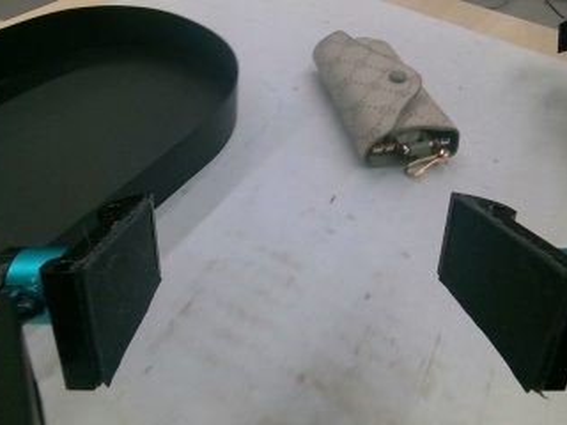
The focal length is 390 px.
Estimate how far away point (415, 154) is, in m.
0.222
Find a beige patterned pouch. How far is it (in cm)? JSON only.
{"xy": [403, 130], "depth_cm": 21.3}
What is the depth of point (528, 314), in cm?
7.4
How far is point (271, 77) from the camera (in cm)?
27.7
